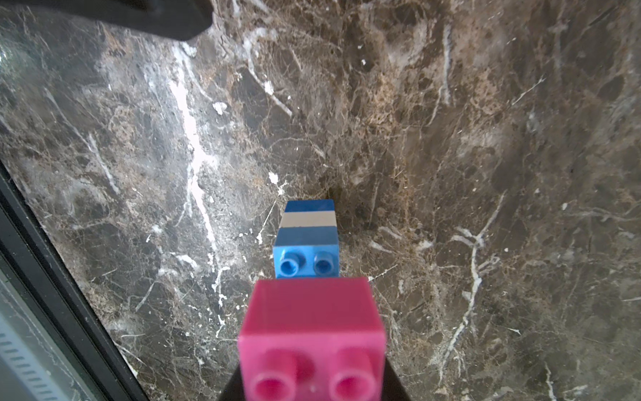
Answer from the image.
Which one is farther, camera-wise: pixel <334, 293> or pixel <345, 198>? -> Looks like pixel <345, 198>.
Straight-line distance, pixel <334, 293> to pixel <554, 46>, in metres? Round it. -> About 0.23 metres, straight-line.
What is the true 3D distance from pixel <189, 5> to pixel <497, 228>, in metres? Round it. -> My estimate is 0.26 metres.
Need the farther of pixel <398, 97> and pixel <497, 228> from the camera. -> Pixel <497, 228>, by depth.
